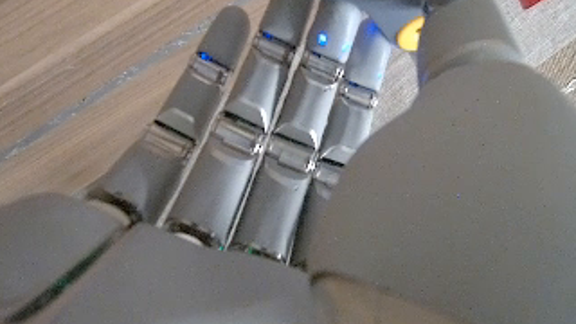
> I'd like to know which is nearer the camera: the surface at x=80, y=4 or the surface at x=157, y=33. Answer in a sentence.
Of the surface at x=80, y=4 and the surface at x=157, y=33, the shallower in depth is the surface at x=80, y=4.
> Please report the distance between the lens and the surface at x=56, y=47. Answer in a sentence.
In camera coordinates, the surface at x=56, y=47 has a depth of 24.6 cm.
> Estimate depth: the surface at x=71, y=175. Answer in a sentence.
From the viewpoint of this photo, the surface at x=71, y=175 is 50.3 cm away.
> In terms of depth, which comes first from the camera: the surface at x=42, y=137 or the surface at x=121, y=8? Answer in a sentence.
In the depth comparison of the surface at x=42, y=137 and the surface at x=121, y=8, the closer one is the surface at x=121, y=8.
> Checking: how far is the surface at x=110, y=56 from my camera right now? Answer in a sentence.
Relative to the camera, the surface at x=110, y=56 sits at a depth of 29.1 cm.
